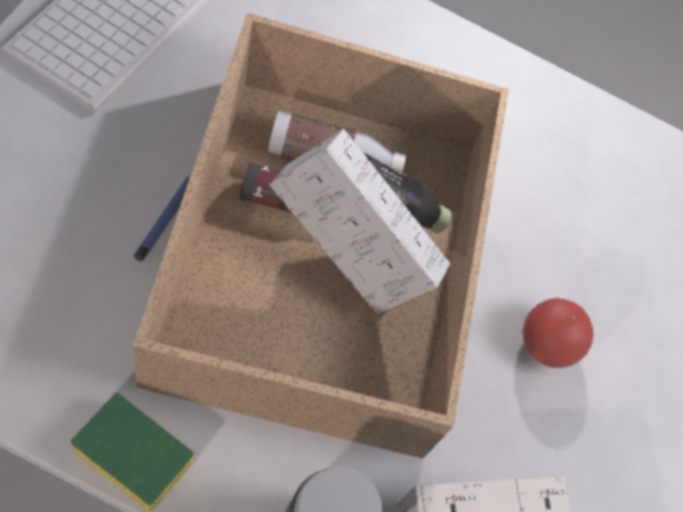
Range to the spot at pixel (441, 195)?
1.122 m
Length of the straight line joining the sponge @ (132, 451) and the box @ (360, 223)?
0.305 m
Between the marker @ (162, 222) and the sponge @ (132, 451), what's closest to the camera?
the sponge
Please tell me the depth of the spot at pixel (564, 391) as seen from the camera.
1.039 m
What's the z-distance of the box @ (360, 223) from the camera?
0.937 m
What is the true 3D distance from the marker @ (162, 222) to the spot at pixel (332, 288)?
0.196 m
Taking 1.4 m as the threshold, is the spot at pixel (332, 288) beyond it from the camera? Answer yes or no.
no
